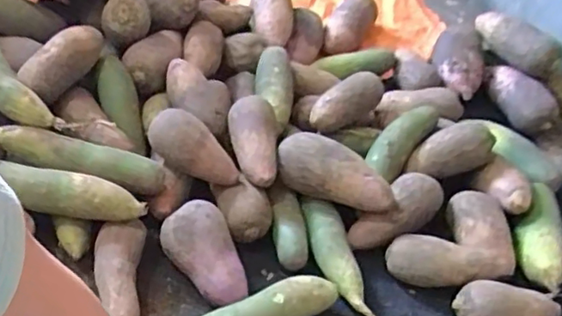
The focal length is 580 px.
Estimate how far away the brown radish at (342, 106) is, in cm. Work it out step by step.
Opposite edges: (309, 123), (382, 83)
True span: about 13.2 cm
Span in pixels = sqrt((382 - 309)^2 + (123 - 83)^2) = 83 px
Depth = focal length * true span / span in pixels = 580 * 13.2 / 83 = 92.2 cm
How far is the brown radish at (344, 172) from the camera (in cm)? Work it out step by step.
Opposite edges: (278, 157), (391, 188)
True span: about 16.5 cm
Span in pixels = sqrt((391 - 278)^2 + (188 - 157)^2) = 117 px
Depth = focal length * true span / span in pixels = 580 * 16.5 / 117 = 81.8 cm
